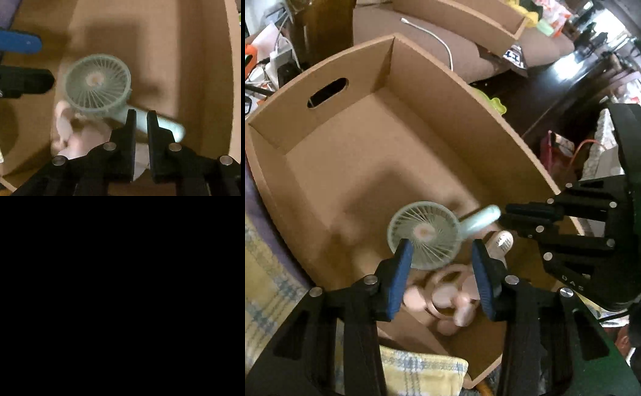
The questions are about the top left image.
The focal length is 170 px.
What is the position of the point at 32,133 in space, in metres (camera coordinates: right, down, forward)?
(-0.123, 0.053, 0.205)

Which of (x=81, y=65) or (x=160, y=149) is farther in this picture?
(x=81, y=65)

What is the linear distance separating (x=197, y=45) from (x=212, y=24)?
0.175 feet

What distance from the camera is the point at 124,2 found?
0.245 m

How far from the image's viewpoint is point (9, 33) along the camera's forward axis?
10.0 centimetres

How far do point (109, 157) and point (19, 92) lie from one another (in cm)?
6.0

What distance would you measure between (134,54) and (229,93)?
5.98 inches

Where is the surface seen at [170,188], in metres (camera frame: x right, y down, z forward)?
(0.060, 0.122, 0.187)

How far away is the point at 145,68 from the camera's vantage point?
227 millimetres

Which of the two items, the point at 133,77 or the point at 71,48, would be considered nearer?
the point at 133,77

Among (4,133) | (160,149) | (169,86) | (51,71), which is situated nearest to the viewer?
(160,149)

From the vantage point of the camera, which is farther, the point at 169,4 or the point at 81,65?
the point at 169,4

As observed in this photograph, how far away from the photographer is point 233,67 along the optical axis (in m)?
0.103

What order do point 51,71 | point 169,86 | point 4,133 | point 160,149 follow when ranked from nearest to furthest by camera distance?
1. point 160,149
2. point 4,133
3. point 169,86
4. point 51,71

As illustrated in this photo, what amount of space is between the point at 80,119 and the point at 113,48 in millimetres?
115

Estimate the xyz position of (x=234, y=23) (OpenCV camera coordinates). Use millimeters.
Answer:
(94, -59, 102)

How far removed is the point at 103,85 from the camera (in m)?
0.185

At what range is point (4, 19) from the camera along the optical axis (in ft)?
0.463

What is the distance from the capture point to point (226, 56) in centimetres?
11.8

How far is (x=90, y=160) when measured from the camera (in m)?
0.072

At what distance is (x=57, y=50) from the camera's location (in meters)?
0.246

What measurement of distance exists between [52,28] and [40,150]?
7.27 inches

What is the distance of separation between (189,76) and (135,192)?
169 millimetres
